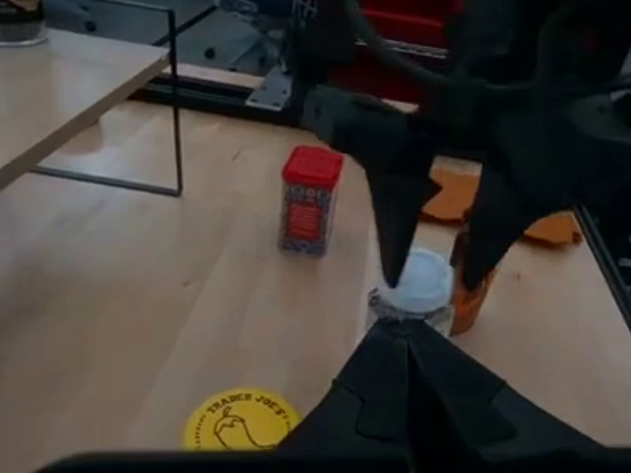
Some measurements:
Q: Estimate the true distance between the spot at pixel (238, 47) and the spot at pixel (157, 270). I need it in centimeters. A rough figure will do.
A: 332
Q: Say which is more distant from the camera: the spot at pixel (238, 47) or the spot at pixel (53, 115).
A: spot at pixel (238, 47)
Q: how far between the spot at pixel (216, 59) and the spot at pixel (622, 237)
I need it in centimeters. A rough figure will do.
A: 299
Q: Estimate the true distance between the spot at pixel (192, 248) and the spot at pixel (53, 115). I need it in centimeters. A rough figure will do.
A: 17
